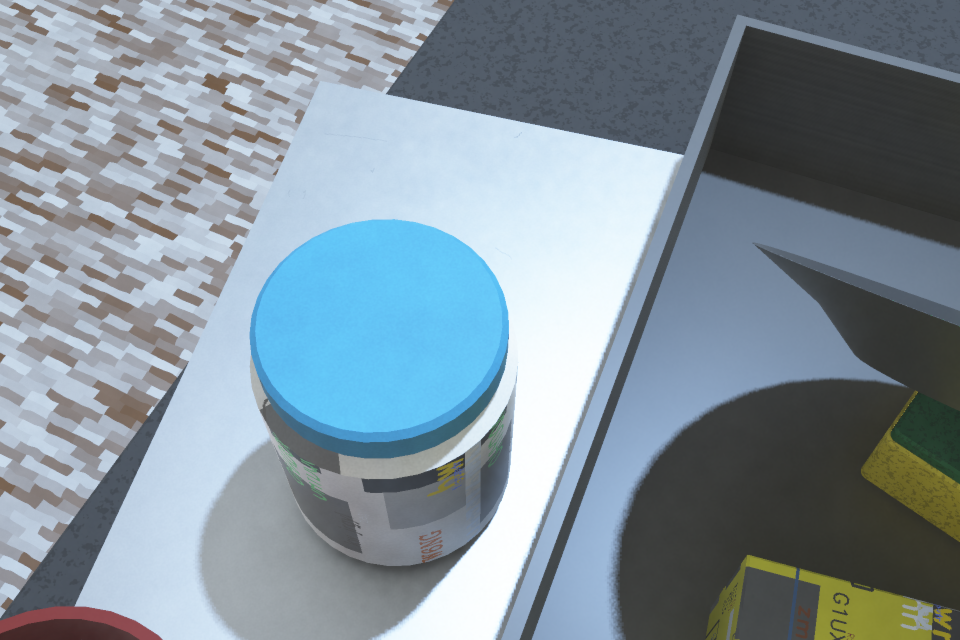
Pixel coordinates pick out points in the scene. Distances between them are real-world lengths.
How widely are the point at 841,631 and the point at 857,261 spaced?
184 mm

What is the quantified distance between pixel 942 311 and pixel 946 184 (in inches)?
3.46

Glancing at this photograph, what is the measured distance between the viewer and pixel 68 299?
4.989 ft

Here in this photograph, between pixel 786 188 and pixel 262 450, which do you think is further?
pixel 786 188

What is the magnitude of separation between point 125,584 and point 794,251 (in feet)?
0.951

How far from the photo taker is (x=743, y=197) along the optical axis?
44.8 centimetres

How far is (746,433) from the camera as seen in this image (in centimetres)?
39.1

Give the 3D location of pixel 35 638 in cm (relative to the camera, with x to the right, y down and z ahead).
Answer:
(-10.8, 7.7, 25.4)

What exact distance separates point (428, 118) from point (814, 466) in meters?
0.225

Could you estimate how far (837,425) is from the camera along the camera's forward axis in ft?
1.290

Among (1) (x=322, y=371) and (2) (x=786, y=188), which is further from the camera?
(2) (x=786, y=188)

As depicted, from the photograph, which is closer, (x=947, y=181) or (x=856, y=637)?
(x=856, y=637)

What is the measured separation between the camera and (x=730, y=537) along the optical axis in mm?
370

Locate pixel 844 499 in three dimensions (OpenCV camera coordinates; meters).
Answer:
(0.132, 0.065, 0.378)

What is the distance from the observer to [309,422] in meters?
0.283

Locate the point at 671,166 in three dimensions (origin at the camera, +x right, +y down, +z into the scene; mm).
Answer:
(84, -68, 461)

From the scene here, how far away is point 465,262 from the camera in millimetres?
308

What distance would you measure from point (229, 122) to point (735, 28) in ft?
4.614

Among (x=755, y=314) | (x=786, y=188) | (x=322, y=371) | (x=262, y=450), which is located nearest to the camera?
(x=322, y=371)

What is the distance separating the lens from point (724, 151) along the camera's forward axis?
460mm

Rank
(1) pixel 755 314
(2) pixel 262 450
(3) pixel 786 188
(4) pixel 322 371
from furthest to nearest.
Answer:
(3) pixel 786 188 > (1) pixel 755 314 > (2) pixel 262 450 > (4) pixel 322 371

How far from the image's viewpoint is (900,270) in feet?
1.408

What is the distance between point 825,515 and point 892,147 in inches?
6.06
